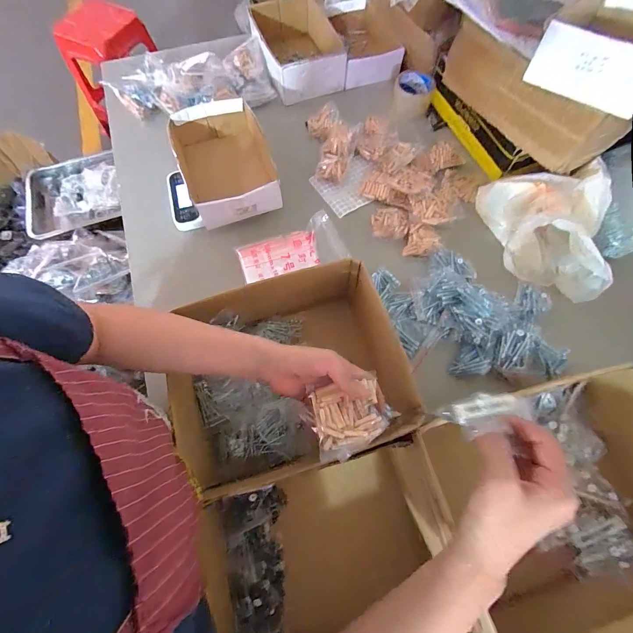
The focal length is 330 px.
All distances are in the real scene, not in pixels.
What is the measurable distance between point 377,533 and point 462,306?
38.0 cm

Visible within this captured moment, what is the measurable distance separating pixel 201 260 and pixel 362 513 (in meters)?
0.531

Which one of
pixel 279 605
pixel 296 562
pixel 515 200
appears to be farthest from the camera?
pixel 515 200

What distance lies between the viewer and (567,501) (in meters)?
0.260

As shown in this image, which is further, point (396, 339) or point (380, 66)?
point (380, 66)

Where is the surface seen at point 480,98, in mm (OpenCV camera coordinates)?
(319, -425, 638)

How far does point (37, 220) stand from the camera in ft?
3.457

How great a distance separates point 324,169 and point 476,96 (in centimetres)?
32.4

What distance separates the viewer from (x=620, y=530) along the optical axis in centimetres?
44.7

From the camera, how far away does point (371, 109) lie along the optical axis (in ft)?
2.696

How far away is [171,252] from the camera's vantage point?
2.140 feet

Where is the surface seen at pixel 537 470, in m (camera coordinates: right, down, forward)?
(0.187, 0.130, 0.278)

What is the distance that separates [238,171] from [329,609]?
0.817 m

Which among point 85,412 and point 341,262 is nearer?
point 85,412

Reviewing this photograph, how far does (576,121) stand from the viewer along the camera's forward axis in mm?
524

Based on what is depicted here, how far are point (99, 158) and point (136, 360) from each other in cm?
99.8

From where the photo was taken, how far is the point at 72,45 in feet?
4.901

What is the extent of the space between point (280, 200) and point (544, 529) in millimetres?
606

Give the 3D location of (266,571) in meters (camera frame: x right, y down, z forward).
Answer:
(-0.068, 0.346, 0.445)

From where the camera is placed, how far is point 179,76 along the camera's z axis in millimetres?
683

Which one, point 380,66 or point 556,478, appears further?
point 380,66

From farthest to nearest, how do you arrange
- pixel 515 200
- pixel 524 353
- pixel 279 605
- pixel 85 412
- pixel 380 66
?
pixel 380 66 → pixel 515 200 → pixel 524 353 → pixel 279 605 → pixel 85 412

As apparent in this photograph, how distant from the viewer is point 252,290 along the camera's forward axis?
0.498 metres
